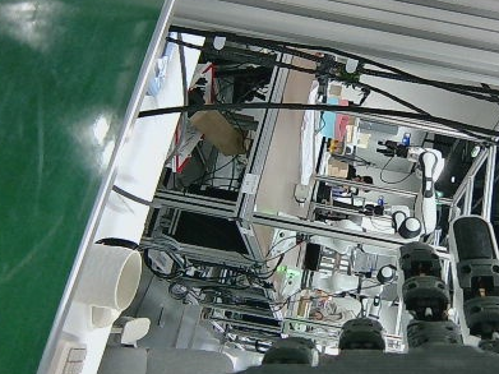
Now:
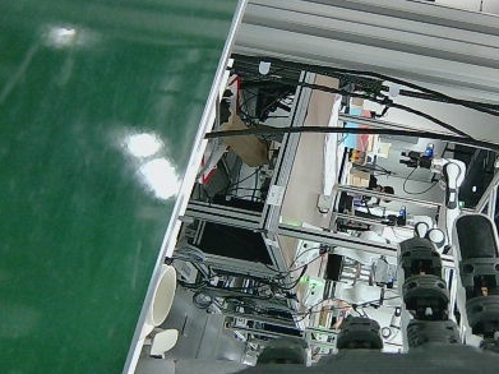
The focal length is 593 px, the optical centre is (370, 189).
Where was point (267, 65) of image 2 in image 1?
[222, 40]
